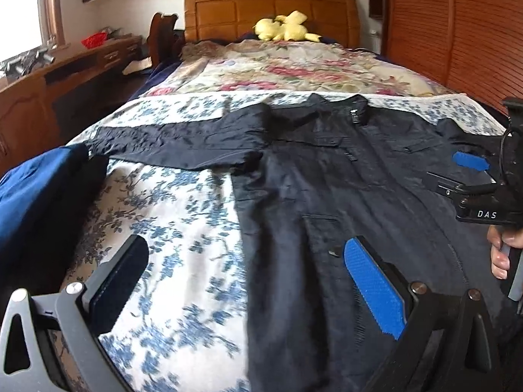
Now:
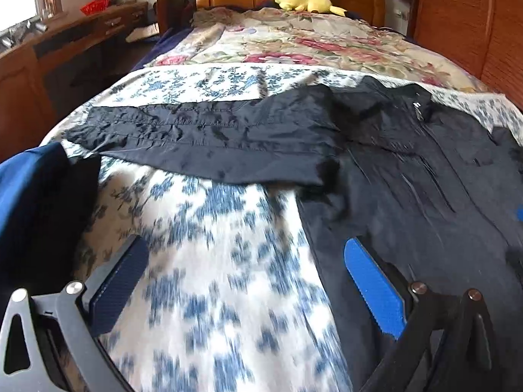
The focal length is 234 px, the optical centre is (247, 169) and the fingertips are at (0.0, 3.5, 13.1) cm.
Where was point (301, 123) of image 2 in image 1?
[241, 130]
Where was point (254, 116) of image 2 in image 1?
[212, 128]
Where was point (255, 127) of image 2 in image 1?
[212, 135]
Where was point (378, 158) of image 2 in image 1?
[299, 150]
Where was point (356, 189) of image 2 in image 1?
[271, 168]
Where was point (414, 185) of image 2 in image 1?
[328, 167]
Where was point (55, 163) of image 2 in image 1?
[81, 154]
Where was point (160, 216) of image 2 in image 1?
[145, 189]
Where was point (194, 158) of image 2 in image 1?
[170, 156]
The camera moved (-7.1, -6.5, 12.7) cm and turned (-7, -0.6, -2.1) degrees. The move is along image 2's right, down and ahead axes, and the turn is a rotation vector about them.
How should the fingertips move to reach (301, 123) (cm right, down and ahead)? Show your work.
In image 1: (241, 130)
Lens distortion: small
Without the rotation = (241, 130) rotated by (7, 0.6, 2.1) degrees = (245, 100)
Parallax in x = 245 − 301 = -56 px
Pixels from centre = 245 − 247 = -2 px
Depth = (focal length × move right − pixels from centre × move ahead) / parallax = (234 × (-7.1) − (-2) × 12.7) / (-56) = (-1661.4 − (-25.4)) / (-56) = -1636 / (-56) = 29.2 cm
Right of the camera ≈ 6.9 cm
Down from the camera ≈ -5.9 cm
From the fingertips = (right, down, depth) − fingertips = (6.9, -5.9, 29.2) − (0.0, 3.5, 13.1) = (6.9, -9.4, 16.1) cm
Would closing now pinch that exact spot? no
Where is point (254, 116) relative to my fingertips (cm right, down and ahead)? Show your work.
In image 1: (212, 128)
Lens distortion: small
Without the rotation = (212, 128) rotated by (7, 0.6, 2.1) degrees = (216, 97)
Parallax in x = 216 − 254 = -38 px
Pixels from centre = 216 − 247 = -31 px
Depth = (focal length × move right − pixels from centre × move ahead) / parallax = (234 × (-7.1) − (-31) × 12.7) / (-38) = (-1661.4 − (-393.7)) / (-38) = -1267.7 / (-38) = 33.4 cm
Right of the camera ≈ 1.0 cm
Down from the camera ≈ -7.8 cm
From the fingertips = (right, down, depth) − fingertips = (1.0, -7.8, 33.4) − (0.0, 3.5, 13.1) = (1.0, -11.3, 20.3) cm
Would closing now pinch that exact spot? no
